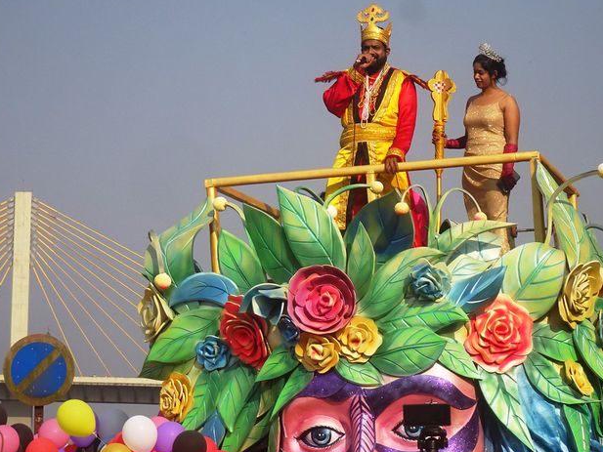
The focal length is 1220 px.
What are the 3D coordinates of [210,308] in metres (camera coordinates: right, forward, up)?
(-0.74, 9.97, -0.67)

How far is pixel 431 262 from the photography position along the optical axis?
9161 millimetres

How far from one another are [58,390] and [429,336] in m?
3.82

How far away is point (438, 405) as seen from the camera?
26.0 ft

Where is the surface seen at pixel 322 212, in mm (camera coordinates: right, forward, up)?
(156, 9327, 104)

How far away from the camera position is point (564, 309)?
923cm

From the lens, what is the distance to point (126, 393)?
32442 millimetres

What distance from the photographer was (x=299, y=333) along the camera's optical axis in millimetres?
9170

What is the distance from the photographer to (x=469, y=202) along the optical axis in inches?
435

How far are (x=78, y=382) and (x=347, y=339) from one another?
884 inches

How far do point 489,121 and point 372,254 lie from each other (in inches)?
100

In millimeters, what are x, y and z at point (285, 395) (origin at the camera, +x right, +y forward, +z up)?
(-116, 9114, -1267)

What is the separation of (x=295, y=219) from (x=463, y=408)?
1.89 metres

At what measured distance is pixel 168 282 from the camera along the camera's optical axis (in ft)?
32.9

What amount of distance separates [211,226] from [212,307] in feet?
2.29

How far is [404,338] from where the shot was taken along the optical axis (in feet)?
29.3

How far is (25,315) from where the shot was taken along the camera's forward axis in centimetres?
2629

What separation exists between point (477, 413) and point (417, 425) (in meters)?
1.14
